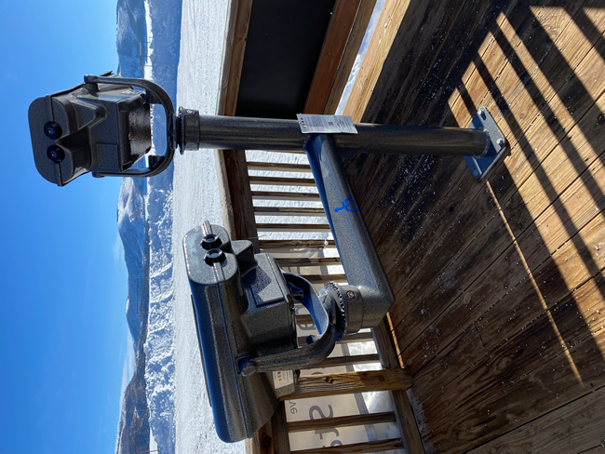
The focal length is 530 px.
approx. length of the white label sticker @ (326, 124): 0.20 metres
